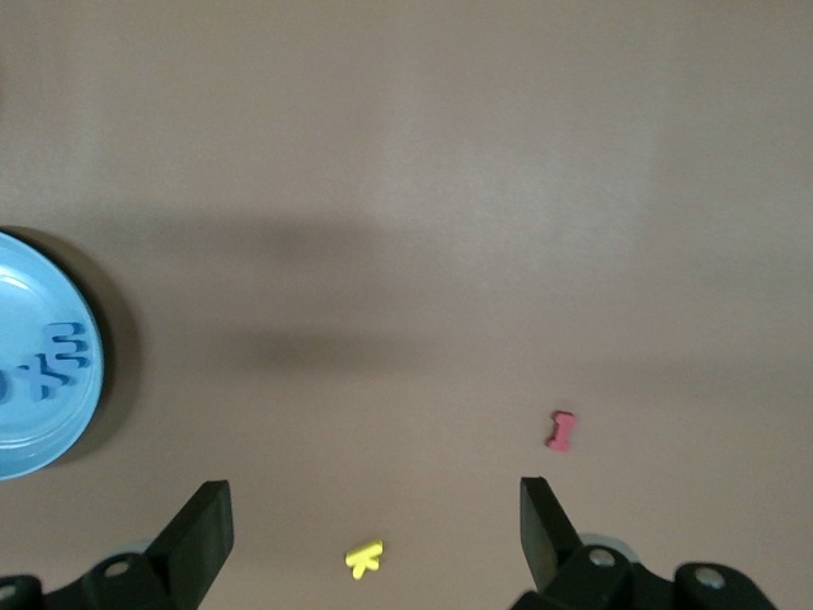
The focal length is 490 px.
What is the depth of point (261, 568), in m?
0.422
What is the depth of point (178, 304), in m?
0.383
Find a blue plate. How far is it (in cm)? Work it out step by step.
Pixel: (52, 359)
Edge pixels: (52, 263), (52, 460)
Apparent span = 460 - 263 = 197 px
Physical span: about 15.4 cm
Depth = focal length * physical span / apparent span = 490 * 15.4 / 197 = 38.3 cm
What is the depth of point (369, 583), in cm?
42.6
